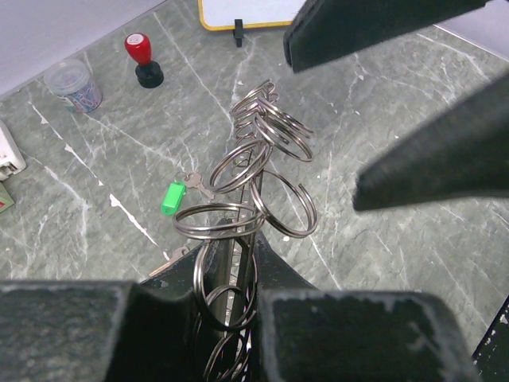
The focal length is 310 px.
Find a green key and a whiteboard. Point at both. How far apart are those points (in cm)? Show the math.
Green key: pixel (176, 191), depth ~ 40.7 cm
Whiteboard: pixel (218, 13), depth ~ 51.6 cm
Gap in the image plane ~ 30.0 cm
Depth gap = 51.6 - 40.7 = 10.9 cm
Straight-line distance = sqrt(gap in the image plane**2 + depth gap**2) = sqrt(30.0**2 + 10.9**2) = 31.9 cm
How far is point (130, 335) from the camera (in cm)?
4.0
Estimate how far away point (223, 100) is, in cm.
48.3
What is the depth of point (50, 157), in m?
0.441
